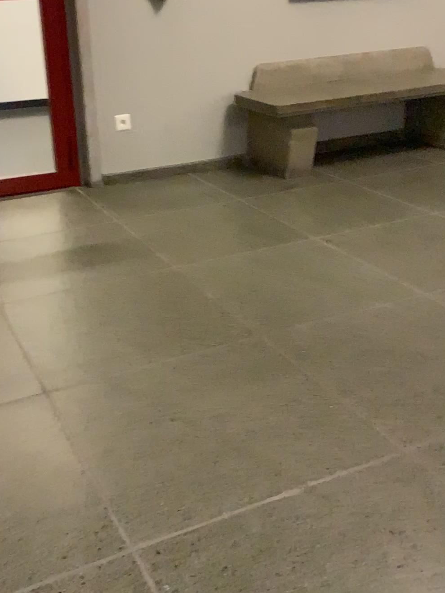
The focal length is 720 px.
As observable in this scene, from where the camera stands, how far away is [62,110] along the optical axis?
376 cm

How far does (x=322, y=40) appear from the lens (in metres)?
4.40

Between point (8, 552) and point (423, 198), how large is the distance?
292 centimetres

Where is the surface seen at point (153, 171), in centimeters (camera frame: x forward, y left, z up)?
(418, 41, 74)

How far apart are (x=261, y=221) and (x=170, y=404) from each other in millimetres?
1628

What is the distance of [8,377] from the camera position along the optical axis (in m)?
2.15

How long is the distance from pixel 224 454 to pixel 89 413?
41cm

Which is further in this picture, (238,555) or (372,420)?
(372,420)

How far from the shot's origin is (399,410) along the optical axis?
6.54 ft

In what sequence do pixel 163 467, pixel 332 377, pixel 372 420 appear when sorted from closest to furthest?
pixel 163 467 → pixel 372 420 → pixel 332 377

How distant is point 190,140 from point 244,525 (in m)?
3.01

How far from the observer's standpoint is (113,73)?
12.6 ft

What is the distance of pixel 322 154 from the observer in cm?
455

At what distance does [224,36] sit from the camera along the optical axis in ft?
13.4

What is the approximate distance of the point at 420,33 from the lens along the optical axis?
472 cm

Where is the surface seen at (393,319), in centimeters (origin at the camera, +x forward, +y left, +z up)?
(250, -58, -8)

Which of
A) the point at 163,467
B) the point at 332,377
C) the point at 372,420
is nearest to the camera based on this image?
the point at 163,467

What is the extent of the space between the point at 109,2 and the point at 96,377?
2386 millimetres

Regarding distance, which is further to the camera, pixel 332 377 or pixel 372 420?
pixel 332 377

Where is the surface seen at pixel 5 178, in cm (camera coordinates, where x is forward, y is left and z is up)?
(386, 120, 65)

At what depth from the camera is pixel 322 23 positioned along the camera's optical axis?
14.3ft

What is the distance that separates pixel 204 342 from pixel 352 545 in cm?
94
